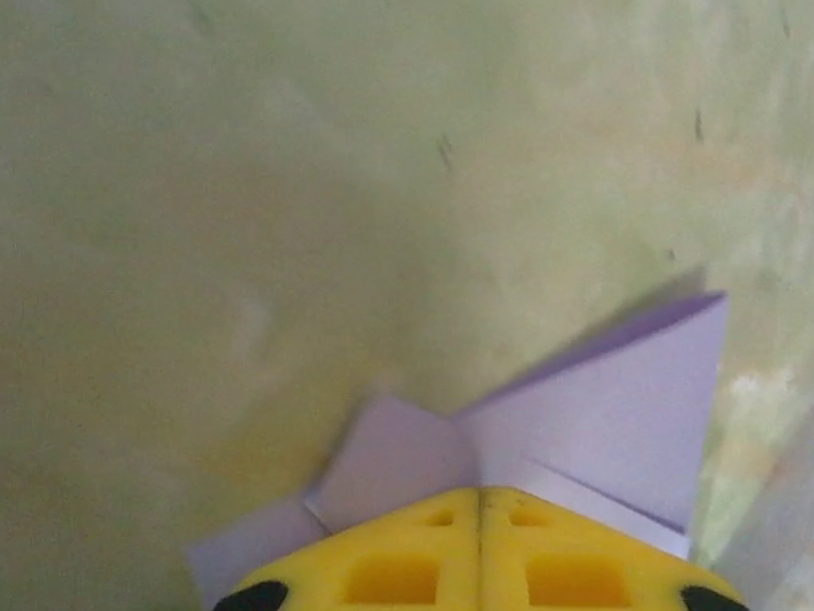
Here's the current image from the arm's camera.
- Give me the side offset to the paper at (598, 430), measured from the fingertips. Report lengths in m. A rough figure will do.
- Right 0.02 m
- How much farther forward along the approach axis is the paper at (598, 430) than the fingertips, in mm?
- 15 mm
